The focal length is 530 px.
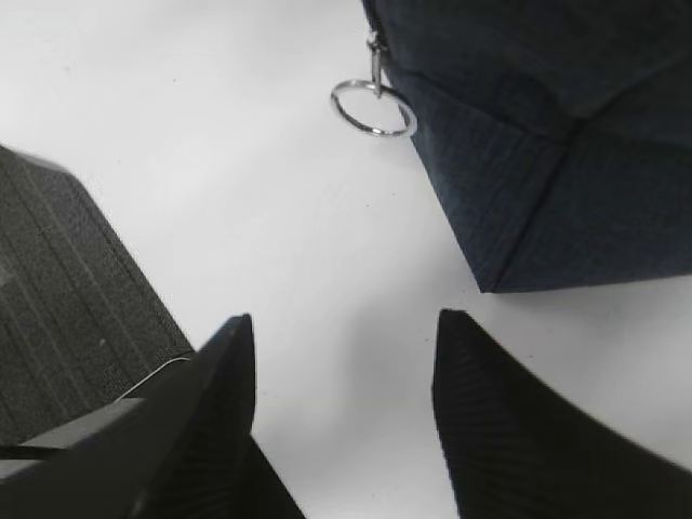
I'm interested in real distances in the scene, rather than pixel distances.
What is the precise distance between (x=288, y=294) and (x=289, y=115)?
87 mm

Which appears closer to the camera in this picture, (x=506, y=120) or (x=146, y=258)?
(x=506, y=120)

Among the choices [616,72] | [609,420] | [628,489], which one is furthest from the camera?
[609,420]

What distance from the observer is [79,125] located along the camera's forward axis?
0.268m

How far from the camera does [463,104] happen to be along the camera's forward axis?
0.134 m

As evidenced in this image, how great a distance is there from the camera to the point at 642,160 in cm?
12.2

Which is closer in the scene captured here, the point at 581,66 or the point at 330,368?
the point at 581,66

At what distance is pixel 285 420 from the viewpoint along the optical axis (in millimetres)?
209

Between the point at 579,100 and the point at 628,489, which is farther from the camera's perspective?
the point at 579,100

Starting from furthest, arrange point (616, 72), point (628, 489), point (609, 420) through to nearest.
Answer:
point (609, 420), point (616, 72), point (628, 489)

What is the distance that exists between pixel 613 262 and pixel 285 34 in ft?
0.613

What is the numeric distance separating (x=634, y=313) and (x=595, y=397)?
35 millimetres

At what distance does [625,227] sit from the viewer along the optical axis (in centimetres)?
15.0

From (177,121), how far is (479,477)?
0.223 metres

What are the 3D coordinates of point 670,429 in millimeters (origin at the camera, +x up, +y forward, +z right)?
(-67, 188, 114)

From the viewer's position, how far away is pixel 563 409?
3.17 inches

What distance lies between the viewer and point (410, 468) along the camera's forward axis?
0.197 m

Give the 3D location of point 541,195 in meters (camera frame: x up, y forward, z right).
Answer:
(0.012, 0.146, 0.053)

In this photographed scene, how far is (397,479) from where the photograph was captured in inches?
7.75

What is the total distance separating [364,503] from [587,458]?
14.8 centimetres

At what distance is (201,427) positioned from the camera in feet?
0.264

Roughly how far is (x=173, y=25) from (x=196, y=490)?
26.0cm

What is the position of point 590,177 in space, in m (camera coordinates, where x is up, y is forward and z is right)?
(0.016, 0.134, 0.061)
